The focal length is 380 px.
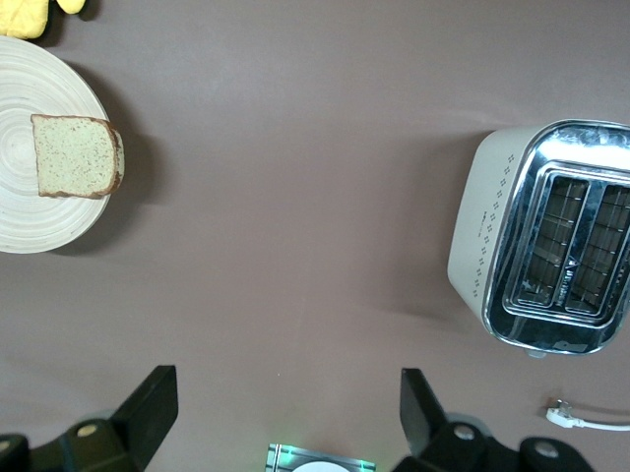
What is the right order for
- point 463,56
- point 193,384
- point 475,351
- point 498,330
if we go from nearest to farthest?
point 498,330, point 463,56, point 475,351, point 193,384

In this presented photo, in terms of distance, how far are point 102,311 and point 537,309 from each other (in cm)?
65.9

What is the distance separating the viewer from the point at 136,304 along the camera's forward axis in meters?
0.645

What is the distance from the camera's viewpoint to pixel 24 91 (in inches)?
22.18

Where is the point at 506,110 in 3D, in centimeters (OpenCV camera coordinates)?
(26.8, -18.0, 53.6)

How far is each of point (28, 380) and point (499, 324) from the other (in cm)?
80.2

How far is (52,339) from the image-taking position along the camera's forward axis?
673 millimetres

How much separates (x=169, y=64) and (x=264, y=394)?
0.556m

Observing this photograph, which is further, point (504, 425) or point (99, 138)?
point (504, 425)

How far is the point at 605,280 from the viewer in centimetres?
40.9

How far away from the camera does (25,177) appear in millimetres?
604

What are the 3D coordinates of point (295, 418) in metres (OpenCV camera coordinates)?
(-0.038, 0.320, 0.671)

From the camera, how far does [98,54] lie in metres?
0.563

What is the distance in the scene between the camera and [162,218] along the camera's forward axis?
0.609 metres

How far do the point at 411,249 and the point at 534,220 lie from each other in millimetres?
217

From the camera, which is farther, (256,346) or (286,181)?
(256,346)

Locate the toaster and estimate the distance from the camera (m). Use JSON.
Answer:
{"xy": [491, 237], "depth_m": 0.429}

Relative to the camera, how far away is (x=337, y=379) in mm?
647
